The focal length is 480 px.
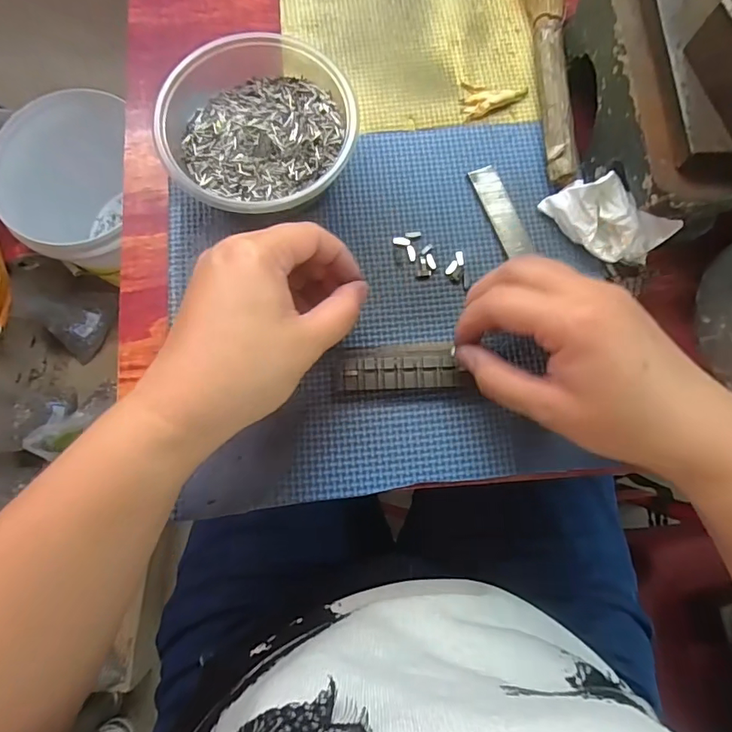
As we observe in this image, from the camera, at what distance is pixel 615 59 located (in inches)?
10.78

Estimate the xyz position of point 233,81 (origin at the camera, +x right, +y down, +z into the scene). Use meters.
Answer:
(-0.084, -0.182, 0.303)

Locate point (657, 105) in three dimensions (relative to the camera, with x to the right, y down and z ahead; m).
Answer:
(0.157, -0.140, 0.258)

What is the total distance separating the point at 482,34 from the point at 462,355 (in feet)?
0.822

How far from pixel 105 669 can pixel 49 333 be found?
0.624 meters

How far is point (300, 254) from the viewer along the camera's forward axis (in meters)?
0.229

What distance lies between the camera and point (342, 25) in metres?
0.343

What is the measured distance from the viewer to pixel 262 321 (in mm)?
202

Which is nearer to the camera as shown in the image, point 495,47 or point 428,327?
point 428,327

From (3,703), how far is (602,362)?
0.953ft

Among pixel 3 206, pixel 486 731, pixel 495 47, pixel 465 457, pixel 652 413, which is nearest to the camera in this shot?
pixel 486 731

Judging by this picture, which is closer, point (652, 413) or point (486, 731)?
point (486, 731)

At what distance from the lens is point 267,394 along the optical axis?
8.26 inches

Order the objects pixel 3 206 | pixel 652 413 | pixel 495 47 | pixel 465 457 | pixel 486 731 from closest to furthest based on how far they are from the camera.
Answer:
pixel 486 731
pixel 652 413
pixel 465 457
pixel 495 47
pixel 3 206

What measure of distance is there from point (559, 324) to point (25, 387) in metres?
0.995

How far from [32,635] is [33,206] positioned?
29.44 inches

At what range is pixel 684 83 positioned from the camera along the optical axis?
0.246m

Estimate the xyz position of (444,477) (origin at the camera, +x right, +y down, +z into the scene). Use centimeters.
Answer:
(4.6, 6.4, 28.1)

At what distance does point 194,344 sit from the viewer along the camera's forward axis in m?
0.195

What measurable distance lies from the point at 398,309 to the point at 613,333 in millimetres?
129

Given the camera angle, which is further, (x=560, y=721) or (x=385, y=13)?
(x=385, y=13)

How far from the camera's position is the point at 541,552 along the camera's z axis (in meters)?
0.379

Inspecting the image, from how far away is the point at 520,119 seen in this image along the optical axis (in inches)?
13.06
